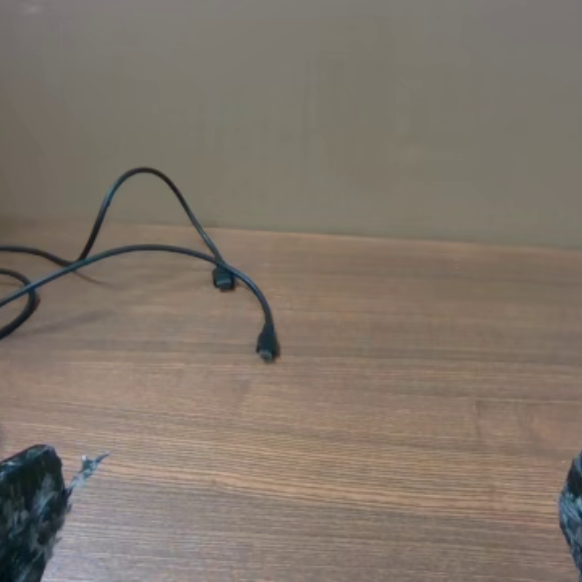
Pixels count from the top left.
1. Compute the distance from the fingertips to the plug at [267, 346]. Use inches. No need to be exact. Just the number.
13
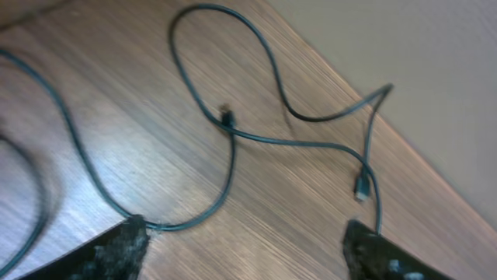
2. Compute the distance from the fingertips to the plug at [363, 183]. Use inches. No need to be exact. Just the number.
12
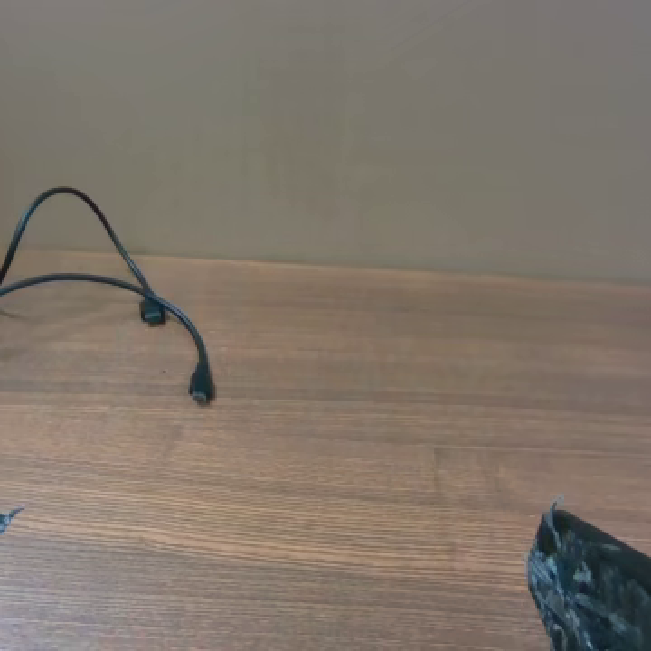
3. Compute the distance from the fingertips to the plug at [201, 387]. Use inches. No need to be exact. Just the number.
13
